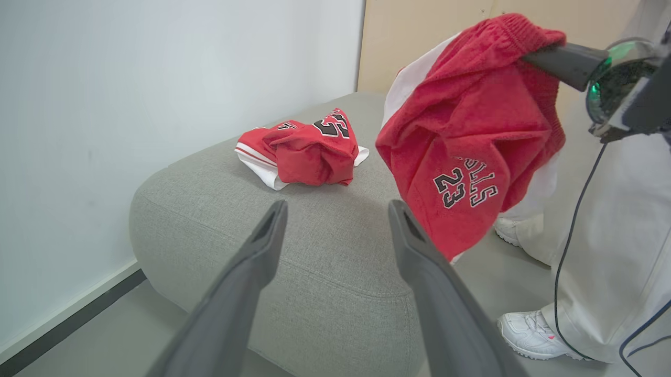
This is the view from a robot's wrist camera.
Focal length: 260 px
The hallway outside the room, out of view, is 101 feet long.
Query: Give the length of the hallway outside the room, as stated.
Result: The hallway outside the room is 101 feet long.
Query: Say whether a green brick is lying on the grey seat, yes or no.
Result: No, there isn't one.
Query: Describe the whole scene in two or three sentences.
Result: A rounded grey upholstered seat stands against a pale wall, with a crumpled red and white garment lying on it. On the right, a dark gripper-like device holds up another red garment marked with the number 23. Someone in white trousers and white shoes stands beside the seat, and two dark gripper fingers reach in from the bottom of the view.
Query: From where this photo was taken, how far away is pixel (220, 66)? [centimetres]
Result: Approx. 66.5 cm.
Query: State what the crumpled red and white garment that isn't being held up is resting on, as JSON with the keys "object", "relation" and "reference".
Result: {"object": "crumpled red and white garment", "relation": "on", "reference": "grey upholstered seat"}
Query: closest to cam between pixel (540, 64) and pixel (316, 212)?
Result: Pixel (540, 64).
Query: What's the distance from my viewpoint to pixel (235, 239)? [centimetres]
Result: Approx. 36.0 cm.
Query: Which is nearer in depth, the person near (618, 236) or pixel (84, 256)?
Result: The person near (618, 236).
